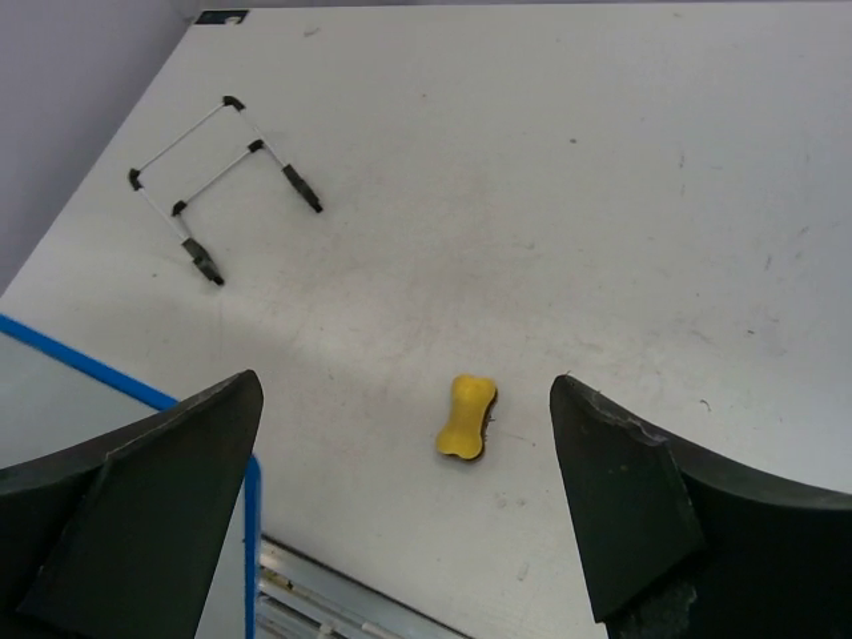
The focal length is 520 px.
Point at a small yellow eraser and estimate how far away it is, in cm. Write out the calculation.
Position in the image: (466, 416)
Edge pixels: (457, 457), (477, 377)
Apparent span = √((477 - 457)² + (457 - 377)²) = 82 px
True span ≈ 7.1 cm
Distance from the camera = focal length × true span / apparent span = 520 × 7.1 / 82 = 45.0 cm
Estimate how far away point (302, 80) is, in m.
0.736
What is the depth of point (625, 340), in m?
0.454
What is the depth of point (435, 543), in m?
0.429
